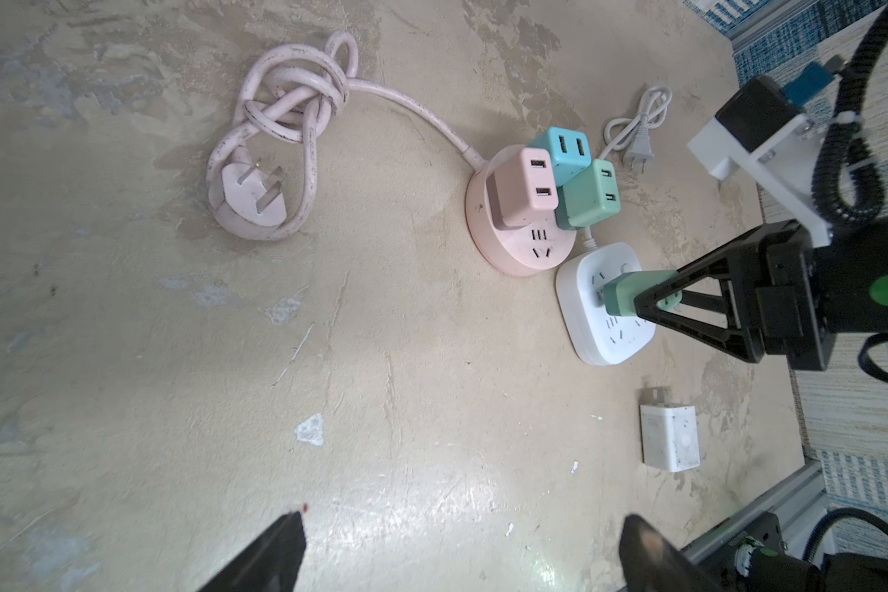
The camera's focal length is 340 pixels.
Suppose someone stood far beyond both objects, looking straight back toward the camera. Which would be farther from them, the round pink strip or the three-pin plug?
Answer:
the three-pin plug
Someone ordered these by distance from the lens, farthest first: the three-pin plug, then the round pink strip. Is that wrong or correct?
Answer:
wrong
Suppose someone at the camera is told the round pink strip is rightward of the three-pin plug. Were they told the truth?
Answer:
yes
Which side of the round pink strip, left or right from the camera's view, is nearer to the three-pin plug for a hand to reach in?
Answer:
left
